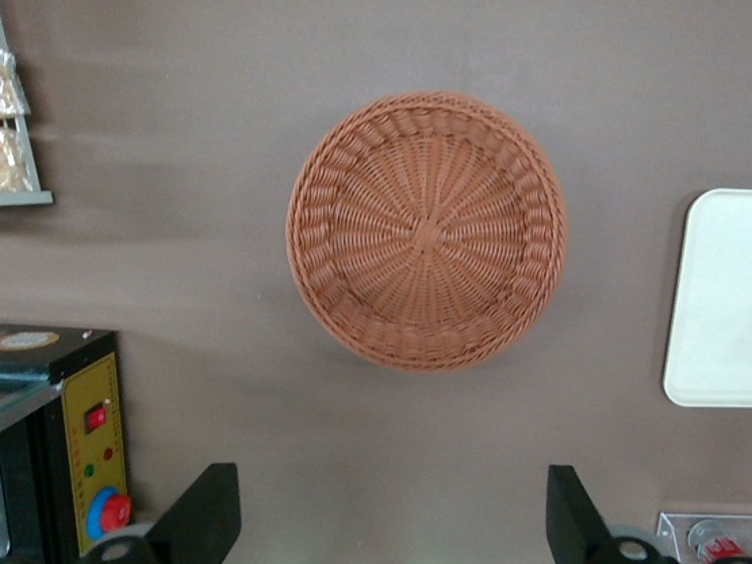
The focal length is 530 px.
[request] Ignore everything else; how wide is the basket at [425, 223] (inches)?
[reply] Just about 11.4 in.
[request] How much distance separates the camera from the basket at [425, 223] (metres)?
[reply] Looks like 0.585 m.
